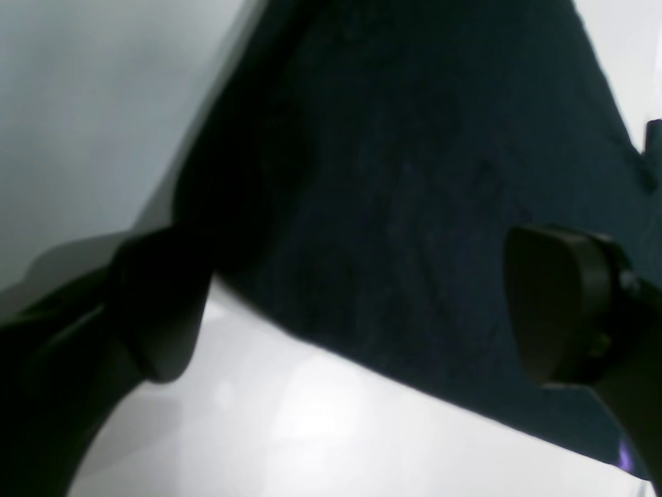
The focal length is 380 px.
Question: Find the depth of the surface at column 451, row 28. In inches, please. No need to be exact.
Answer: 8 in

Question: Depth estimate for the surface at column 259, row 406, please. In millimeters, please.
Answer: 140 mm

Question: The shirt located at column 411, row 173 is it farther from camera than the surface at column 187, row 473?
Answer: yes

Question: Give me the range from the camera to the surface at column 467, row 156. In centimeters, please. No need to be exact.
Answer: 20 cm

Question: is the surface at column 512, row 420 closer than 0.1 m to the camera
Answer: no

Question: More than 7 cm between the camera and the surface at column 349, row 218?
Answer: yes

